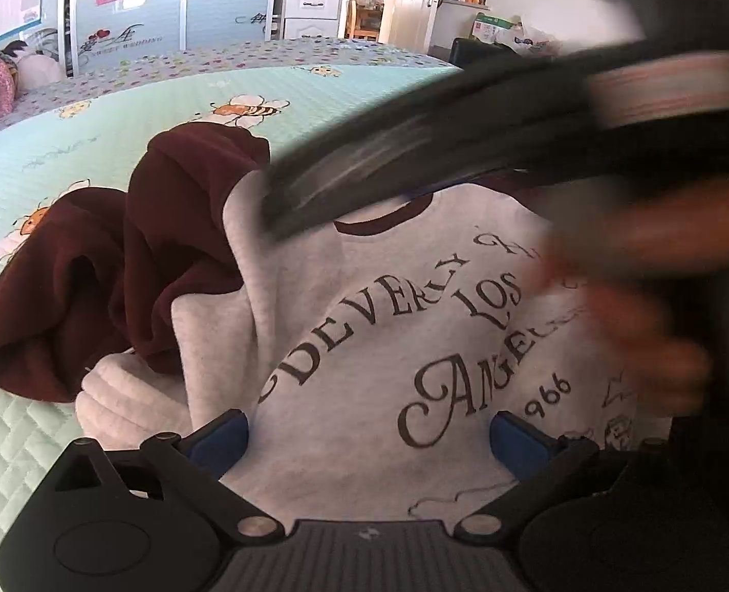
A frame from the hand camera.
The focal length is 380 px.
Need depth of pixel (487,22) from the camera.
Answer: 180.8 cm
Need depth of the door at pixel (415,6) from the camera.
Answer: 222.8 cm
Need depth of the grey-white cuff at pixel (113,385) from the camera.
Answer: 15.1 cm
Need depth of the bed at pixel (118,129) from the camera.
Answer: 44.3 cm
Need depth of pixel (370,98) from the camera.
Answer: 60.1 cm
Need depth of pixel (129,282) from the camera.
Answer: 15.8 cm
